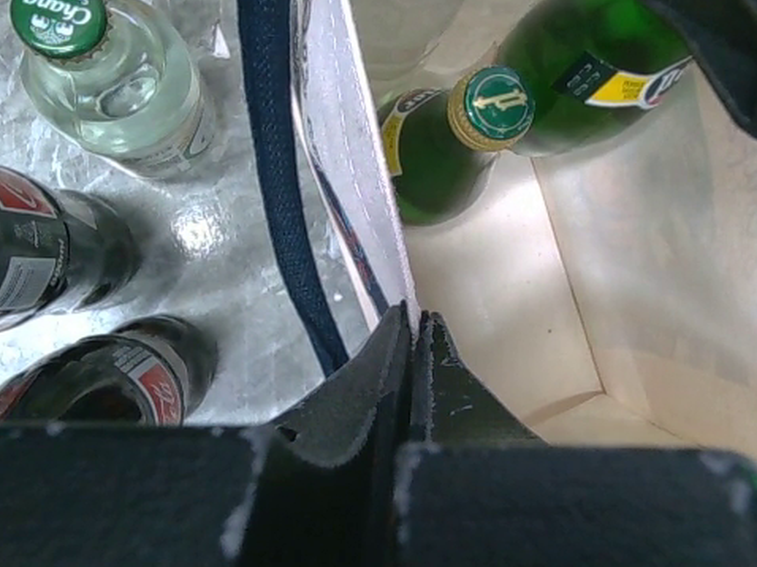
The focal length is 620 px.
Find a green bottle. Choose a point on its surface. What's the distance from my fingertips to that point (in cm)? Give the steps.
Where the fingertips would meet: at (419, 323), depth ≈ 14.9 cm
Green bottle: at (596, 59), depth ≈ 22.7 cm
Forward = object depth - fingertip depth = 22.7 - 14.9 = 7.8 cm
Right of the fingertips ≈ 6.2 cm
Down from the fingertips ≈ -8.8 cm
Distance = √(forward² + right² + down²) = √(7.8² + 6.2² + (-8.8)²) = 13.3 cm
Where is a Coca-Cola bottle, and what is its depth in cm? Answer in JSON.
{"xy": [29, 249], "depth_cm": 19.9}
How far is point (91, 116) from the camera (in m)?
0.229
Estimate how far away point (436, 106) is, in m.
0.235
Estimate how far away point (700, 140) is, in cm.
24.5
